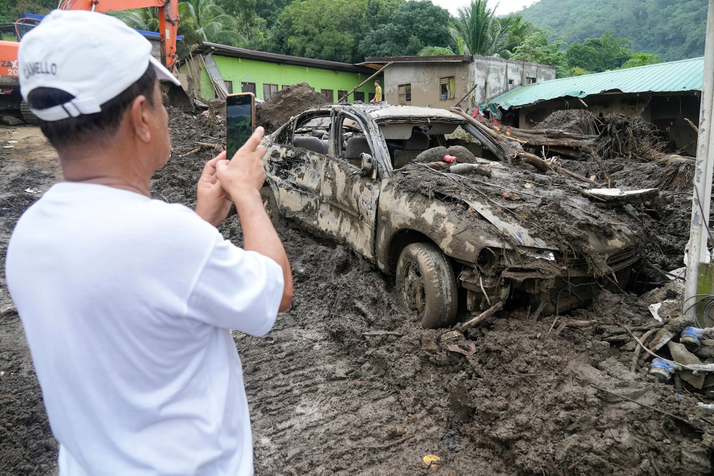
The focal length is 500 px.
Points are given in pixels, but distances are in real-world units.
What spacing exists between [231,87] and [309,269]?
20918 mm

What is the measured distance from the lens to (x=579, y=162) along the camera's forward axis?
8523 millimetres

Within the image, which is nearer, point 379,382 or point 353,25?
point 379,382

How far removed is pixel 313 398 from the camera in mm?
3305

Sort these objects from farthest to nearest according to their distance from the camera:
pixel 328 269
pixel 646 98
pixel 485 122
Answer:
pixel 646 98, pixel 485 122, pixel 328 269

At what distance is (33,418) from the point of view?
9.86 ft

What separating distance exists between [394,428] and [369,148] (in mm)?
2674

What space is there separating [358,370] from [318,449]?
0.88 metres

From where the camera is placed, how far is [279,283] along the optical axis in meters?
1.02

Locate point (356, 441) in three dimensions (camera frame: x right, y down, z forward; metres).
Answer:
(0.00, 1.18, 2.88)

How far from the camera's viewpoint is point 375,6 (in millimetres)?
36156

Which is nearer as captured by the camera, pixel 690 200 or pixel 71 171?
pixel 71 171

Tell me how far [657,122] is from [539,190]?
13.8m

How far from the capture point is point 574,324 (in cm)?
354

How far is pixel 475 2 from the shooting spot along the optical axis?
30.5m

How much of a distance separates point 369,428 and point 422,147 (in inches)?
130

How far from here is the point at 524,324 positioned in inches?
139

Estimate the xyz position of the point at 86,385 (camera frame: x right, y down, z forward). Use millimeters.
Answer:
(-502, 274, 926)

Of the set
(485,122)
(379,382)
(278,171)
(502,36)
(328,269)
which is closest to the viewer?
(379,382)

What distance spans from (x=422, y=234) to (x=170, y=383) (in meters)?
3.36

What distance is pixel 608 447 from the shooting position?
2.49 meters

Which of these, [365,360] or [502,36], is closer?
[365,360]

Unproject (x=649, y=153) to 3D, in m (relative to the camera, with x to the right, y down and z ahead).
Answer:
(5.88, -1.70, 10.03)
